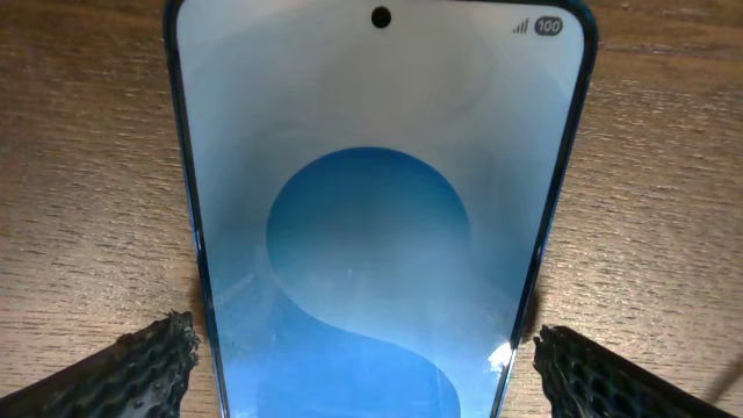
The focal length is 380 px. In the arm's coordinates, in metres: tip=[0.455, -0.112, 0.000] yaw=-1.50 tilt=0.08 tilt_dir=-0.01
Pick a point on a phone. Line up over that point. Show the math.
Phone: at (377, 114)
Spot straight below the gripper: (368, 343)
Offset right in the picture ≈ 0.002 m
Offset up in the picture ≈ 0.057 m
Picture right, in the arm's axes = (cos(yaw), sin(yaw)) = (cos(-1.50), sin(-1.50)) = (0.071, -0.997)
Picture up, in the arm's axes = (-sin(yaw), cos(yaw)) = (0.997, 0.071)
Move = offset right * picture right + offset up * picture up = 0.002 * (0.071, -0.997) + 0.057 * (0.997, 0.071) = (0.057, 0.002) m
Target = tip + move = (0.455, -0.112) + (0.057, 0.002) = (0.512, -0.110) m
Length of the move = sqrt(0.057^2 + 0.002^2) = 0.057 m
Lined up already (within 0.02 m)? 0.057 >= 0.02, so no
